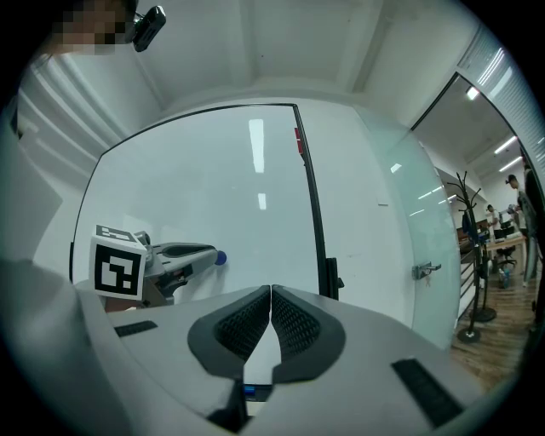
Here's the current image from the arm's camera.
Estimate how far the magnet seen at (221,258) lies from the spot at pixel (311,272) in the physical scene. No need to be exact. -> 187 millimeters
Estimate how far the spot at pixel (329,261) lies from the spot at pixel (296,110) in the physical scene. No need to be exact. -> 537 millimeters
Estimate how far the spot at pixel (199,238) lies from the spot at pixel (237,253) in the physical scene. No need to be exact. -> 95 millimeters
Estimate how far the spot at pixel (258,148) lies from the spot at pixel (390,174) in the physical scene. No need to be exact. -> 957 millimeters
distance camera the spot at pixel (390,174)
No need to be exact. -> 703 millimeters
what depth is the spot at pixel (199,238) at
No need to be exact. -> 268 millimeters
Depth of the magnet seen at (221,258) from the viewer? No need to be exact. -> 244 millimeters
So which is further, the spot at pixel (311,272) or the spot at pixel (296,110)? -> The spot at pixel (296,110)
